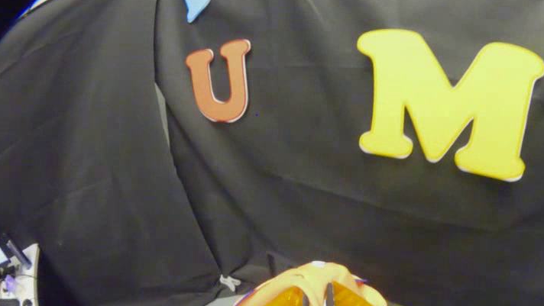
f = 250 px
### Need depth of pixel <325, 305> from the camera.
Approx. 10 cm.

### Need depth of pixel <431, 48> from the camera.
Approx. 36 cm.

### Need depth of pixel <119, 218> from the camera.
Approx. 93 cm.

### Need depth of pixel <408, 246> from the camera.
Approx. 55 cm.

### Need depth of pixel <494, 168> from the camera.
Approx. 34 cm.

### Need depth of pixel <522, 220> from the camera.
Approx. 31 cm.

